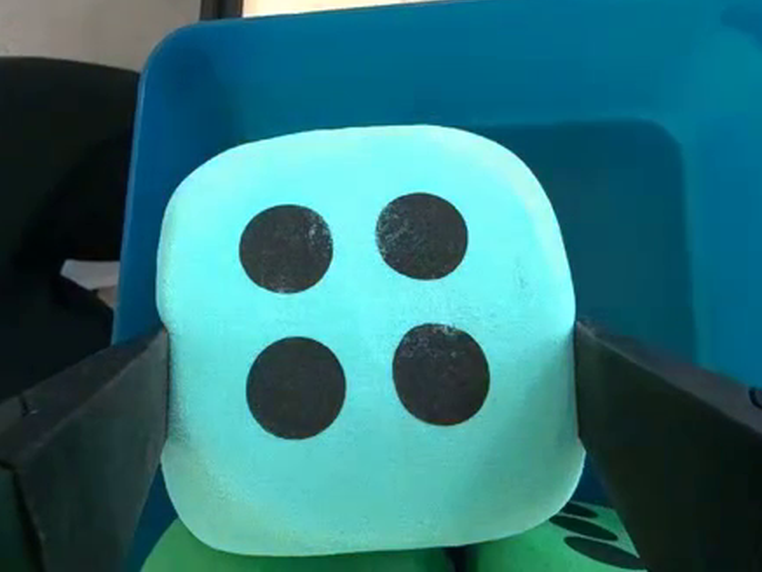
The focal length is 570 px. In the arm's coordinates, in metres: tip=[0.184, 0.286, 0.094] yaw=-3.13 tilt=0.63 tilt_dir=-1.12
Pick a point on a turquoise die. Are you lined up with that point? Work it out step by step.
Turquoise die: at (367, 290)
Where the gripper would land if lowered straight down: (380, 351)
Error right in the image ≈ -0.001 m
Error up in the image ≈ 0.010 m
Image right, in the arm's axes = (cos(yaw), sin(yaw)) = (cos(-3.13), sin(-3.13)) = (-1.000, -0.012)
Image up, in the arm's axes = (-sin(yaw), cos(yaw)) = (0.012, -1.000)
Move = error right * image right + error up * image up = -0.001 * (-1.000, -0.012) + 0.010 * (0.012, -1.000) = (0.001, -0.010) m
New position = tip + move = (0.184, 0.286) + (0.001, -0.010) = (0.185, 0.276) m
Length of the move = sqrt(0.001^2 + (-0.010)^2) = 0.010 m
Lined up (within 0.02 m)? 0.010 < 0.02, so yes
